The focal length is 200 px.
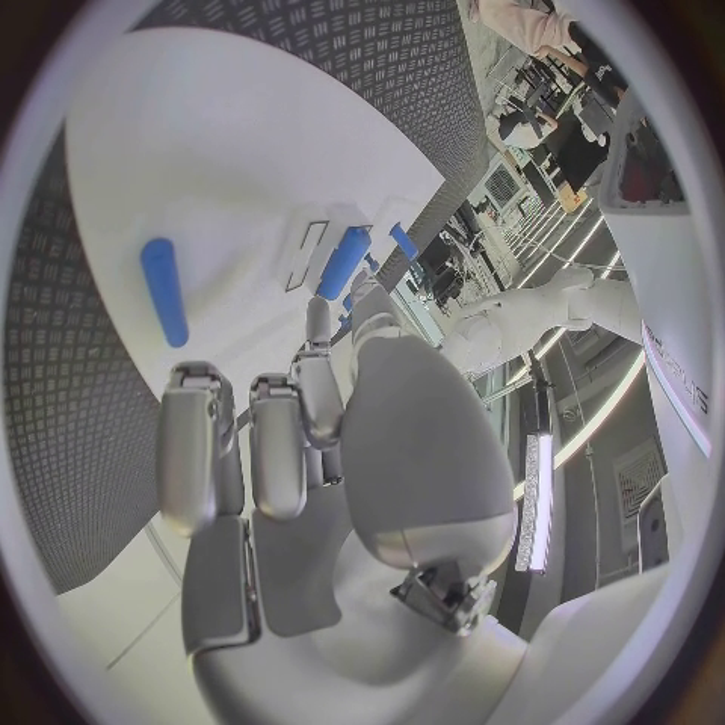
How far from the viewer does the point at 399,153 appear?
137 millimetres

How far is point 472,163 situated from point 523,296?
233mm

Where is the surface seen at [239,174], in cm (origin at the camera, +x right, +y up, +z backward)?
(-5.2, 6.7, -6.7)

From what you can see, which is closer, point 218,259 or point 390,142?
point 218,259

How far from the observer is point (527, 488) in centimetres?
45.4

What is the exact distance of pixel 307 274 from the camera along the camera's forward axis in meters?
0.16

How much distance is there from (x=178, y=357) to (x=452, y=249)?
1767 mm

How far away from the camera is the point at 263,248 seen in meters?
0.11

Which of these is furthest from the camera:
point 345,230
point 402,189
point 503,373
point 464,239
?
point 503,373

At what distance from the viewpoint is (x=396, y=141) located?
0.399 feet

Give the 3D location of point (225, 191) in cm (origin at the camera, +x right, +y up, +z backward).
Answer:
(-5.8, 6.1, -6.7)

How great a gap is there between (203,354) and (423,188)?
0.29 m

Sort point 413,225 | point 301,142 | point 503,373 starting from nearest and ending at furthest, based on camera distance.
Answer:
point 301,142
point 413,225
point 503,373

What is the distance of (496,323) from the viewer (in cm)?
31.8

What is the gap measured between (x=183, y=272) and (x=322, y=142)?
0.298 ft

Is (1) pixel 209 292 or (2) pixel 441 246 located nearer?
(1) pixel 209 292

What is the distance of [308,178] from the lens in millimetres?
99

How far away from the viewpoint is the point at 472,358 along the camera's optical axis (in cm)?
31.0

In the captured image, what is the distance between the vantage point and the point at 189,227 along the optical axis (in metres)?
0.07

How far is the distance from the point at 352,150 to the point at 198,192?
94 millimetres

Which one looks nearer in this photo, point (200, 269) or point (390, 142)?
point (200, 269)

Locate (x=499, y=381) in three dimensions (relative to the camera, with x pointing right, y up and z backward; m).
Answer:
(1.656, -0.182, -2.000)
